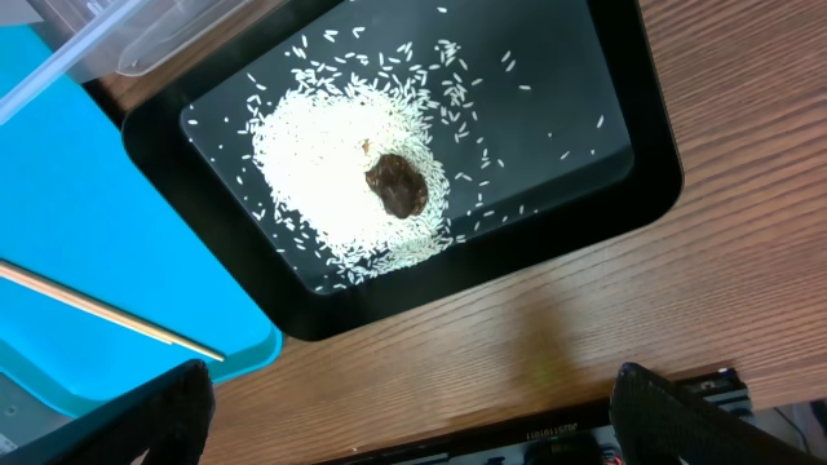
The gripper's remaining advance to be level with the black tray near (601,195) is 6.9in.
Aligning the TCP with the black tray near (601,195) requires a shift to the right.
